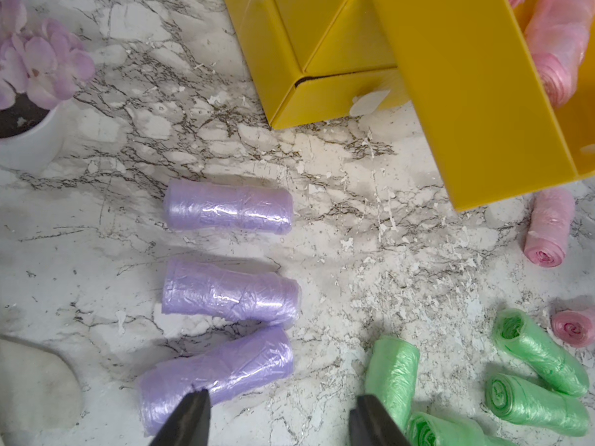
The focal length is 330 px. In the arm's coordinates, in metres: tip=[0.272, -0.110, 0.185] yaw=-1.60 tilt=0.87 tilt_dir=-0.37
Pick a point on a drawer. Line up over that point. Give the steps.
Drawer: at (557, 33)
Spot straight below the gripper: (197, 369)
Offset right in the picture ≈ 0.172 m
Offset up in the picture ≈ 0.179 m
Picture right, in the arm's axes = (cos(yaw), sin(yaw)) = (cos(-1.60), sin(-1.60)) = (-0.029, -1.000)
Picture up, in the arm's axes = (-sin(yaw), cos(yaw)) = (1.000, -0.029)
Move = offset right × picture right + offset up × picture up = 0.172 × (-0.029, -1.000) + 0.179 × (1.000, -0.029) = (0.174, -0.177) m
Target = tip + move = (0.272, -0.110) + (0.174, -0.177) = (0.446, -0.287) m
Length of the move = √(0.174² + (-0.177)²) = 0.248 m
Lined up to begin with (within 0.02 m)? 0.248 ≥ 0.02, so no
